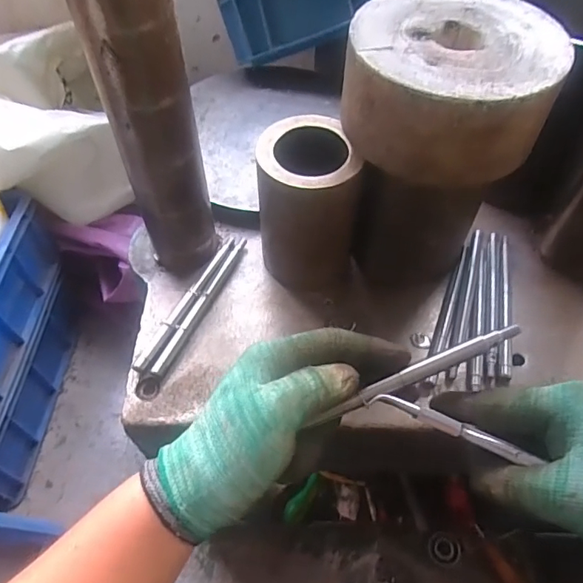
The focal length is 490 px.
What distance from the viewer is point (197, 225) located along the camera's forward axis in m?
0.458

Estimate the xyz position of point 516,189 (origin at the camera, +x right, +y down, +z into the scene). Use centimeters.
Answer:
(24.2, -10.9, 52.7)

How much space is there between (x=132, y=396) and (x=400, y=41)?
1.119 feet

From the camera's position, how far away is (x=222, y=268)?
0.479m

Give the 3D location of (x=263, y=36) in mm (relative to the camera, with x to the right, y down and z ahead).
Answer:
(-35, -310, 598)

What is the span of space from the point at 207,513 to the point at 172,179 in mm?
258

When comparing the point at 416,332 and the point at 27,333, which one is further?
the point at 27,333

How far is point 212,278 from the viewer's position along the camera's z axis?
0.473m

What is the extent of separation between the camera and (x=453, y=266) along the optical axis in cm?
48.4

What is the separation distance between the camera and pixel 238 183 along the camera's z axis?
20.91 inches

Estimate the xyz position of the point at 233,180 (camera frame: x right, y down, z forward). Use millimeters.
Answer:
(-63, -122, 536)

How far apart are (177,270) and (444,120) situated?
0.975 feet

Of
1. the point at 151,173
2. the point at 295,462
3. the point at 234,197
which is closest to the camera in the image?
the point at 295,462

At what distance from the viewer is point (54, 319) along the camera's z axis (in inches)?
35.83

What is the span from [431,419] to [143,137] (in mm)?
281

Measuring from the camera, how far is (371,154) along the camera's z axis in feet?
1.164

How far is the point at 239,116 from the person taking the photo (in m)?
0.602

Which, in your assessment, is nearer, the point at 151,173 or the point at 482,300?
the point at 151,173

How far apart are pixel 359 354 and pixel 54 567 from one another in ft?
0.655

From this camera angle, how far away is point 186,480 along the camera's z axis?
263mm

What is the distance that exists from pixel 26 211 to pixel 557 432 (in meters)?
0.760

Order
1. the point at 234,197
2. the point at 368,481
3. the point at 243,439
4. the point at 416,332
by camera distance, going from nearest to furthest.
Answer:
1. the point at 243,439
2. the point at 416,332
3. the point at 234,197
4. the point at 368,481

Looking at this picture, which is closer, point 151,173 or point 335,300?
point 151,173
